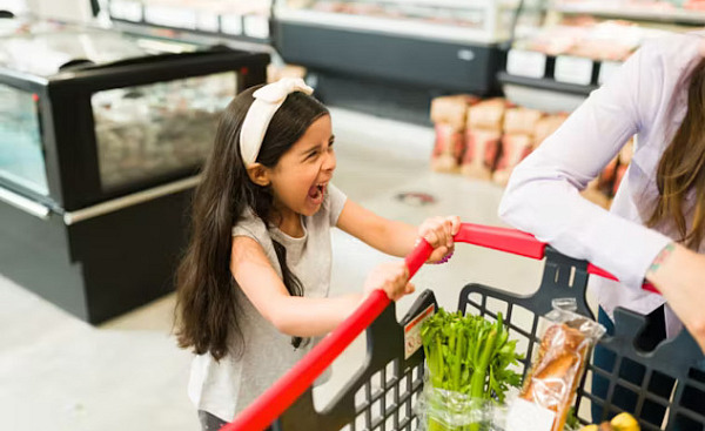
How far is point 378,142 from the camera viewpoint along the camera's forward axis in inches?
216

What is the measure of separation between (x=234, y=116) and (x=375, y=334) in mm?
562

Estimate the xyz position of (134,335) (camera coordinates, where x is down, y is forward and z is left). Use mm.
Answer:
(517, 2760, 940)

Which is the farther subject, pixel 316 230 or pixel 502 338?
pixel 316 230

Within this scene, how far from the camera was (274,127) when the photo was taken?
1236 millimetres

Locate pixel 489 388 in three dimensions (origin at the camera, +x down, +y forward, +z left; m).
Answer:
(0.29, 1.08, -0.23)

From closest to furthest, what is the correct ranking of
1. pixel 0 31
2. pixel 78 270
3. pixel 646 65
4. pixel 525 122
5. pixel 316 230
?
pixel 646 65 < pixel 316 230 < pixel 78 270 < pixel 0 31 < pixel 525 122

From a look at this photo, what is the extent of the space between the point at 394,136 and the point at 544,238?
4619mm

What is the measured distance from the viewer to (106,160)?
283 cm

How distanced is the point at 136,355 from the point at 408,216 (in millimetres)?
1893

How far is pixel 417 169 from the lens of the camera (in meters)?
4.82

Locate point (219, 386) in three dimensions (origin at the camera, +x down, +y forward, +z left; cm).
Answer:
(38, 142, 30)

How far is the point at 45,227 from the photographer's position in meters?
2.73

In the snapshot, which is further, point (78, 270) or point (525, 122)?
point (525, 122)

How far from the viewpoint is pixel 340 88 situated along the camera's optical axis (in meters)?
5.91

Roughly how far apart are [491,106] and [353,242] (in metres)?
1.71

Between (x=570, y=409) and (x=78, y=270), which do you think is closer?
(x=570, y=409)

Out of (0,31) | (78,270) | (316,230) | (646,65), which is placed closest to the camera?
(646,65)

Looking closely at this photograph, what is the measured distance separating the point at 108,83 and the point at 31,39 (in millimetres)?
1200

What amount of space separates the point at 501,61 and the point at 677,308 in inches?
153

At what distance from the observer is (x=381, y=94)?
5.61 meters

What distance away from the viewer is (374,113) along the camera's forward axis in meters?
5.72

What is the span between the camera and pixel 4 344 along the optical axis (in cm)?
268
